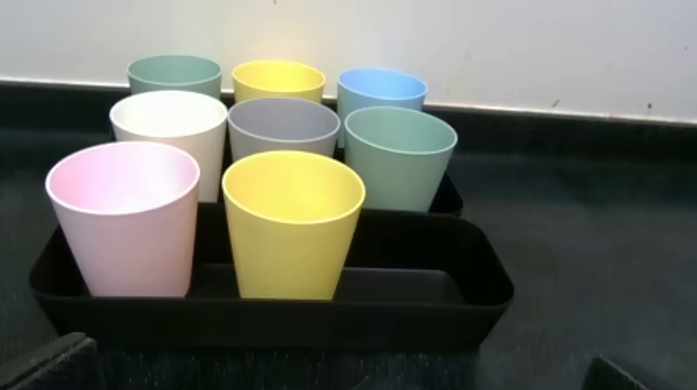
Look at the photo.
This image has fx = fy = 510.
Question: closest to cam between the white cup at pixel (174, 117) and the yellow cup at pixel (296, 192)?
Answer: the yellow cup

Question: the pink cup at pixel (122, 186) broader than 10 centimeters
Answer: no

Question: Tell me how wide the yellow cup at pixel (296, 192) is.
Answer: roughly 6.4 centimeters

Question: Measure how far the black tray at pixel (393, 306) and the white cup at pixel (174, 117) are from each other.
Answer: roughly 20.2 centimeters

